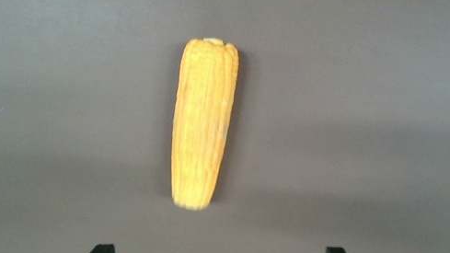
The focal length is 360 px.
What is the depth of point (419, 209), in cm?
36.1
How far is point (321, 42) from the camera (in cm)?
33.6
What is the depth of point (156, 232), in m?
0.370
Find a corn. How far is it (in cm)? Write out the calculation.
Location: (209, 68)
Edge pixels: (191, 209), (212, 38)
Apparent size = √((212 − 191)² + (209 − 38)²) = 172 px
Physical size ≈ 15.5 cm
Depth = focal length × physical size / apparent size = 360 × 15.5 / 172 = 32.4 cm
